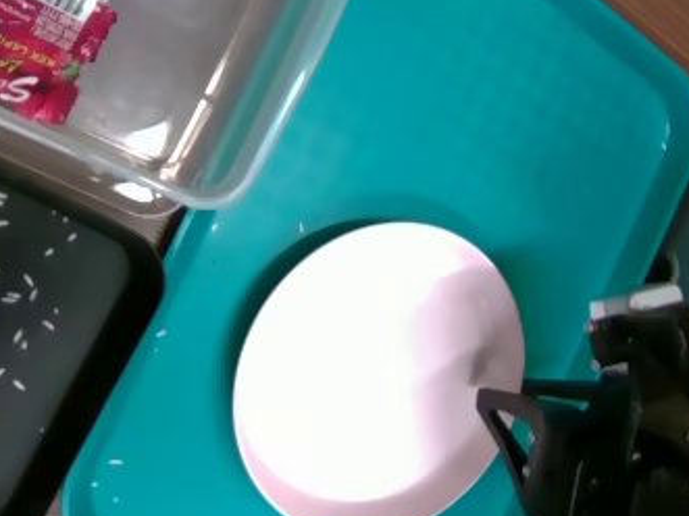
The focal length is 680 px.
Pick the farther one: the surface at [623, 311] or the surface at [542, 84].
the surface at [542, 84]

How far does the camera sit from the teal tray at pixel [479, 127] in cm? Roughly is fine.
approximately 41 centimetres

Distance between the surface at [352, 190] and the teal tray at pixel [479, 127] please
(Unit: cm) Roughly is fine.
approximately 9 centimetres

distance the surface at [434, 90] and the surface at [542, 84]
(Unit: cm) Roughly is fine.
approximately 8 centimetres

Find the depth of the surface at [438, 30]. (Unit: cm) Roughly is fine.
approximately 39 centimetres

